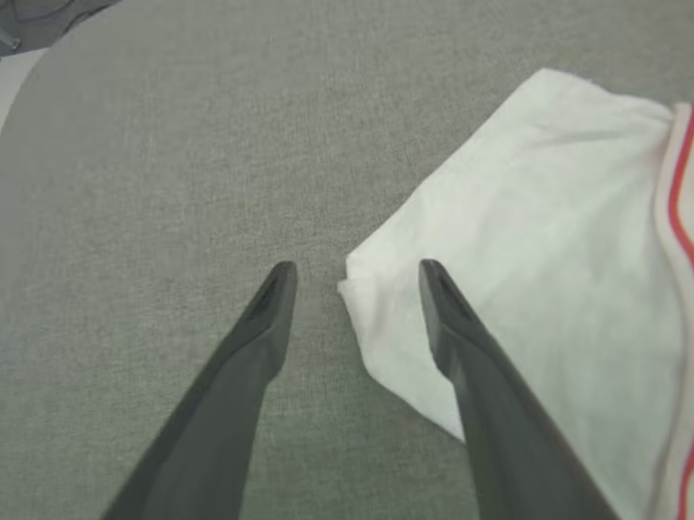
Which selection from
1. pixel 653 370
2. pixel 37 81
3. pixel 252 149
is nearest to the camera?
pixel 653 370

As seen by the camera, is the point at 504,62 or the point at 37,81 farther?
the point at 37,81

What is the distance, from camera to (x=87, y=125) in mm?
197

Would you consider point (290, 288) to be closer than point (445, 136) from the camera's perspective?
Yes

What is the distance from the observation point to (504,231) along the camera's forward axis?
125 millimetres

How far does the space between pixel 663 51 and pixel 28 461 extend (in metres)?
0.32

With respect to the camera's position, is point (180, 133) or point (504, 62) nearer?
point (504, 62)

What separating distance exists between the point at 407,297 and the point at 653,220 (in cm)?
8.9

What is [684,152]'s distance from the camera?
0.379 ft

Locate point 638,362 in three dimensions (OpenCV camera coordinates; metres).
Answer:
(0.092, 0.032, 0.110)

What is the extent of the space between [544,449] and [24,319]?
220 mm

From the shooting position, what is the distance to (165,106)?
0.18m

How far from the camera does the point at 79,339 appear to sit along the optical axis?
0.16 meters

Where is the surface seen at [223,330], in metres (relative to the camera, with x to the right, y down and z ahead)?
(-0.049, 0.028, 0.140)

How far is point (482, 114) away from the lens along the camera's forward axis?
14.2 cm

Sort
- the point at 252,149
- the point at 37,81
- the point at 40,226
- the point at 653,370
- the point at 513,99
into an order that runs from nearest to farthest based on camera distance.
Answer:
the point at 653,370
the point at 513,99
the point at 252,149
the point at 40,226
the point at 37,81

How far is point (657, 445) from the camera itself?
104 mm

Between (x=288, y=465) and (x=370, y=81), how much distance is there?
0.16 metres

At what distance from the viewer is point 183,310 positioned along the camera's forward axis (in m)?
0.15

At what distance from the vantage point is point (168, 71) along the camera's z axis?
0.629ft

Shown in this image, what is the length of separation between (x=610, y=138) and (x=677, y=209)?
0.108ft

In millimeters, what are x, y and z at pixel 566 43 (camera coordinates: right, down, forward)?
(93, -92, 144)

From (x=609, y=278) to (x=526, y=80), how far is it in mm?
86
